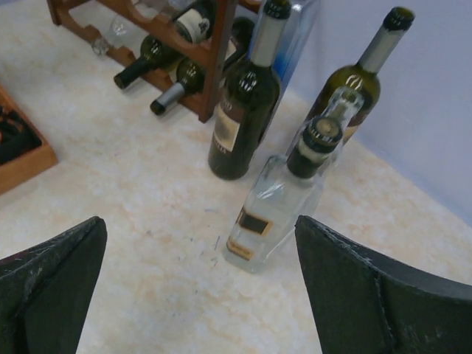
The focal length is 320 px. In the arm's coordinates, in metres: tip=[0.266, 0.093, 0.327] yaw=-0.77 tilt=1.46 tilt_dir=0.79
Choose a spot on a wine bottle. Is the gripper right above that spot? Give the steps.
Wine bottle: pixel (251, 90)
Going straight down, the gripper lands at: (168, 331)
Offset right in the picture ~ 0.073 m
Offset up in the picture ~ 0.239 m
Picture right, in the arm's axes = (cos(yaw), sin(yaw)) = (cos(-0.77), sin(-0.77)) = (0.718, -0.696)
Picture up, in the arm's axes = (-sin(yaw), cos(yaw)) = (0.696, 0.718)
Move = offset right * picture right + offset up * picture up = 0.073 * (0.718, -0.696) + 0.239 * (0.696, 0.718) = (0.219, 0.121) m
Target = tip + move = (0.266, 0.093) + (0.219, 0.121) = (0.485, 0.214) m
Distance to move = sqrt(0.219**2 + 0.121**2) = 0.250 m
Lined up (within 0.02 m)? 0.250 >= 0.02, so no
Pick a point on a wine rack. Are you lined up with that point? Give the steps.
Wine rack: pixel (208, 51)
Going straight down, the gripper lands at: (168, 331)
Offset right in the picture ~ 0.026 m
Offset up in the picture ~ 0.377 m
Picture right, in the arm's axes = (cos(yaw), sin(yaw)) = (cos(-0.77), sin(-0.77)) = (0.718, -0.696)
Picture up, in the arm's axes = (-sin(yaw), cos(yaw)) = (0.696, 0.718)
Move = offset right * picture right + offset up * picture up = 0.026 * (0.718, -0.696) + 0.377 * (0.696, 0.718) = (0.281, 0.253) m
Target = tip + move = (0.266, 0.093) + (0.281, 0.253) = (0.547, 0.346) m
Distance to move = sqrt(0.281**2 + 0.253**2) = 0.378 m
Lined up (within 0.02 m)? 0.378 >= 0.02, so no
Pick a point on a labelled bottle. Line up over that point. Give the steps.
Labelled bottle: pixel (355, 77)
Going straight down, the gripper lands at: (168, 331)
Offset right in the picture ~ 0.208 m
Offset up in the picture ~ 0.270 m
Picture right, in the arm's axes = (cos(yaw), sin(yaw)) = (cos(-0.77), sin(-0.77)) = (0.718, -0.696)
Picture up, in the arm's axes = (-sin(yaw), cos(yaw)) = (0.696, 0.718)
Move = offset right * picture right + offset up * picture up = 0.208 * (0.718, -0.696) + 0.270 * (0.696, 0.718) = (0.337, 0.049) m
Target = tip + move = (0.266, 0.093) + (0.337, 0.049) = (0.603, 0.142) m
Distance to move = sqrt(0.337**2 + 0.049**2) = 0.341 m
Lined up before moving (within 0.02 m)? 0.341 >= 0.02, so no
